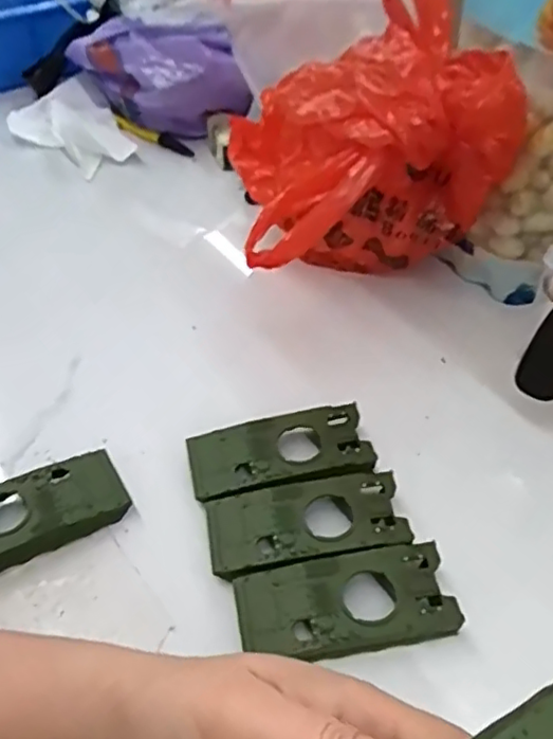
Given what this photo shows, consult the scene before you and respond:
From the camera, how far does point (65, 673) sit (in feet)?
0.723

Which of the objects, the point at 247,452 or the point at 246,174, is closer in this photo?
the point at 247,452

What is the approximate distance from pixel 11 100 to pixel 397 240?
45.3 cm

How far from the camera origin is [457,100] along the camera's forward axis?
1.228ft

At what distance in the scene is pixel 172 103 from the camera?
62.9cm

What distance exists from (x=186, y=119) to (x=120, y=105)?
68mm

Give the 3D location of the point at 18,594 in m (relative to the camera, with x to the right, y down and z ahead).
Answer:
(-0.136, 0.119, 0.333)

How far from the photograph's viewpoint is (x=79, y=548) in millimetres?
351

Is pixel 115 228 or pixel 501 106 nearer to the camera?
pixel 501 106

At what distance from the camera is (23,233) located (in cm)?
58.6

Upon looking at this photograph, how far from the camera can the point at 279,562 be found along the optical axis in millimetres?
330

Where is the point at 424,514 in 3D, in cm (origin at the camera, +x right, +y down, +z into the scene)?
(8.1, 7.9, 35.4)

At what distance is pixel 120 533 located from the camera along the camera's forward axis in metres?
0.358

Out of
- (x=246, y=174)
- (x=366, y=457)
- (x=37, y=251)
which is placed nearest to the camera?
(x=366, y=457)

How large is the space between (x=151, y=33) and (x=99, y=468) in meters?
0.428

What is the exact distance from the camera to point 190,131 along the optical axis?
2.188 ft

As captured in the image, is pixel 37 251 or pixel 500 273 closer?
pixel 500 273

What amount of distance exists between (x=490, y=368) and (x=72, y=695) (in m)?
0.343

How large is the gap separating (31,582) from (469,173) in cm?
35.0

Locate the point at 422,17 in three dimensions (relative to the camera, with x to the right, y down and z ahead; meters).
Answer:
(0.086, -0.206, 0.411)

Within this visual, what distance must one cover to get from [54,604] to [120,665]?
127 mm

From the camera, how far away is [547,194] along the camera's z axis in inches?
17.43

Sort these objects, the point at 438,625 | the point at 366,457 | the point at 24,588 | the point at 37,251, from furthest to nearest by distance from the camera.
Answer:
1. the point at 37,251
2. the point at 366,457
3. the point at 24,588
4. the point at 438,625
